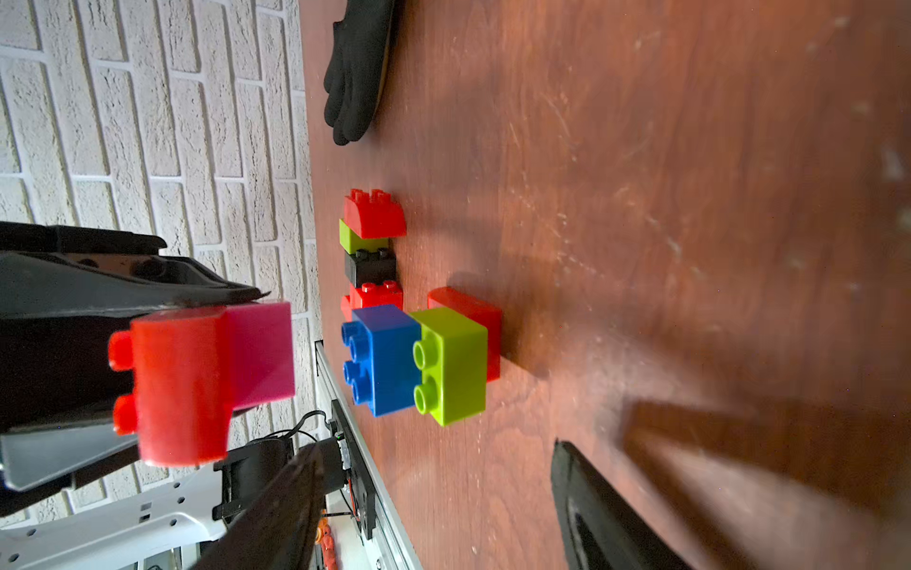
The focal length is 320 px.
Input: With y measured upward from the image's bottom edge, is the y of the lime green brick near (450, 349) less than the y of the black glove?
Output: yes
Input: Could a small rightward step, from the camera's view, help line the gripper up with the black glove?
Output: no
